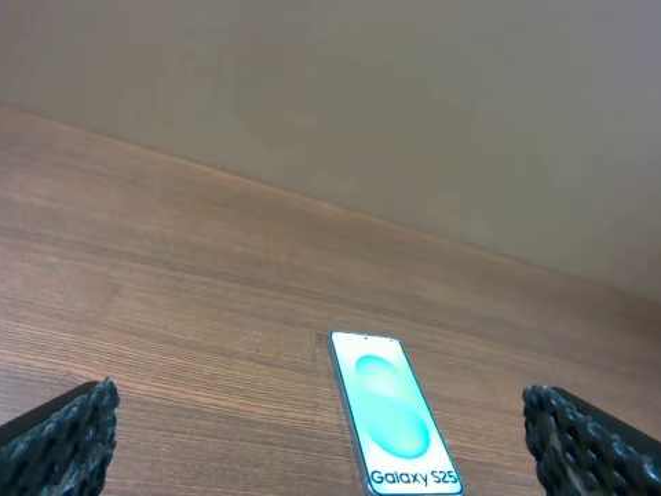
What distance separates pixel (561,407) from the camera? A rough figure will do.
In camera coordinates, pixel (561,407) has a depth of 3 inches.

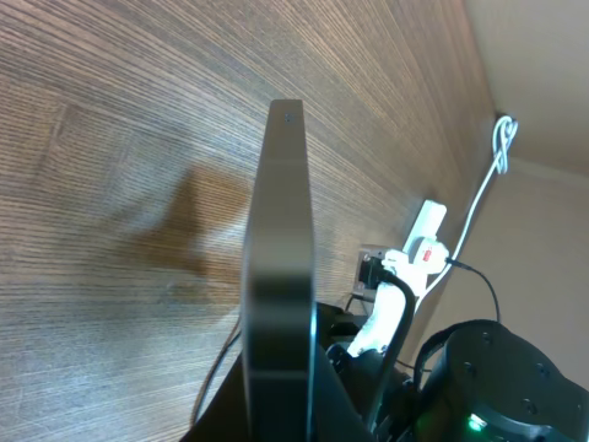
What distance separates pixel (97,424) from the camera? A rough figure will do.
In camera coordinates, pixel (97,424) has a depth of 11 inches.

